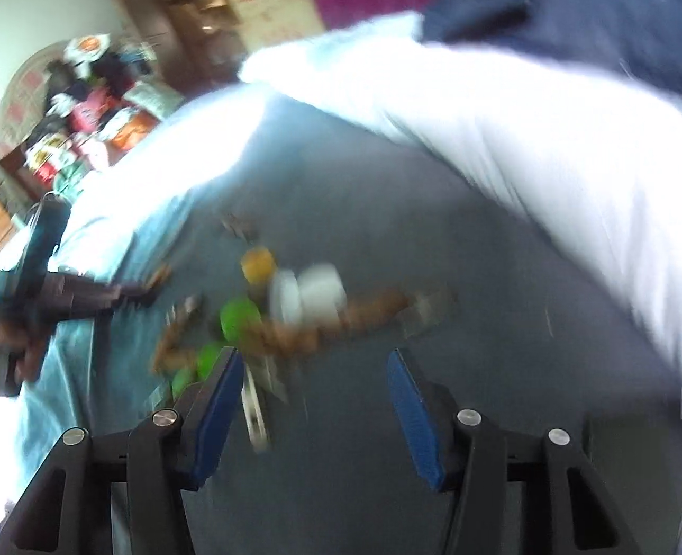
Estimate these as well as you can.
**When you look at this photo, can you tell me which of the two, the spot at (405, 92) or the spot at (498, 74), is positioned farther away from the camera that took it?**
The spot at (405, 92).

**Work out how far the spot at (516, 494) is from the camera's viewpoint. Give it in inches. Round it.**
5 inches.

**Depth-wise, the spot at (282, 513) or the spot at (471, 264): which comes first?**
The spot at (282, 513).

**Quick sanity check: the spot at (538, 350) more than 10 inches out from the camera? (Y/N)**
N.

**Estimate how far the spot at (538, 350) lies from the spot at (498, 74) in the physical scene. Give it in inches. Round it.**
8 inches.

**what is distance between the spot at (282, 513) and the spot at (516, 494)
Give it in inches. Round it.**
5 inches.

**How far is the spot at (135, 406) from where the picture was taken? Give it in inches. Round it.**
8 inches.

